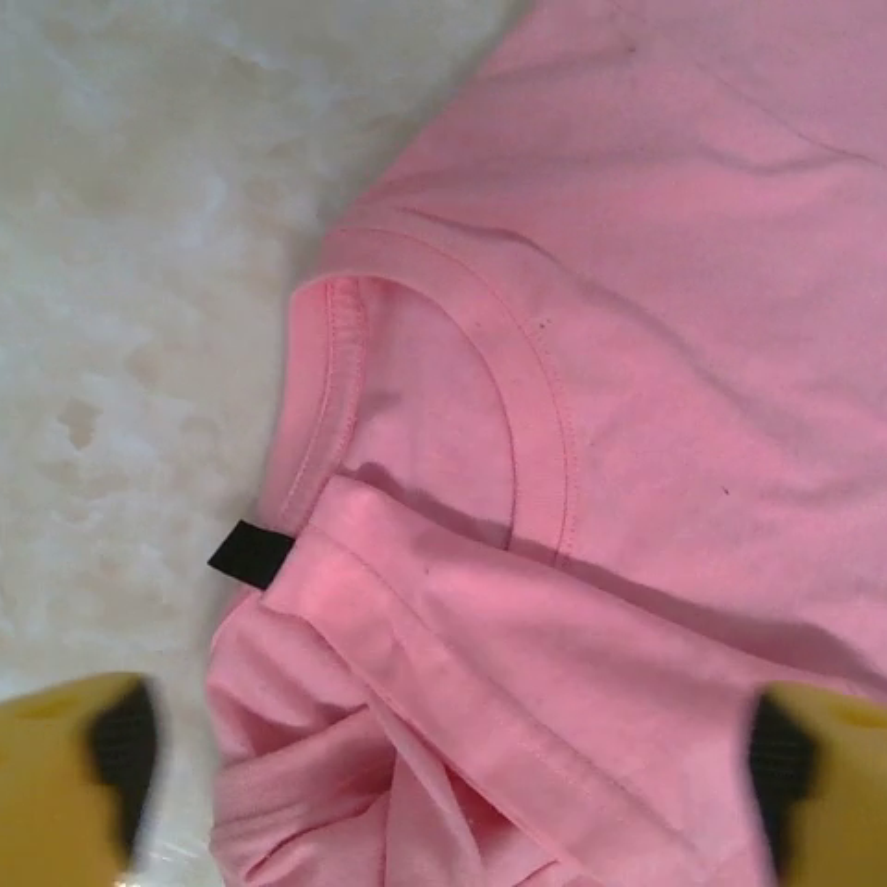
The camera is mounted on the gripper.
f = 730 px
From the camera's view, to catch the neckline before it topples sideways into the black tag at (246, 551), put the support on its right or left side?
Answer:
left
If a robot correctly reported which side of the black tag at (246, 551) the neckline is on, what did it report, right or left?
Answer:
right
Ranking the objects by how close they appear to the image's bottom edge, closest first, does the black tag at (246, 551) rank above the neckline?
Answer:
yes
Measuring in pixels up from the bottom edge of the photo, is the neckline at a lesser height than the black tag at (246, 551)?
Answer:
no
